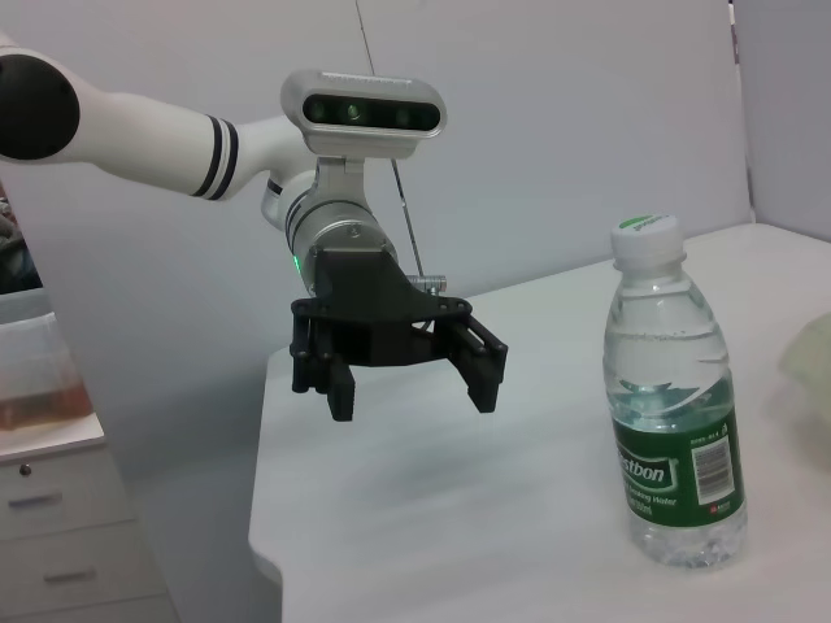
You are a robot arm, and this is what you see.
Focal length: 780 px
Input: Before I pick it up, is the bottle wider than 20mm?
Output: Yes
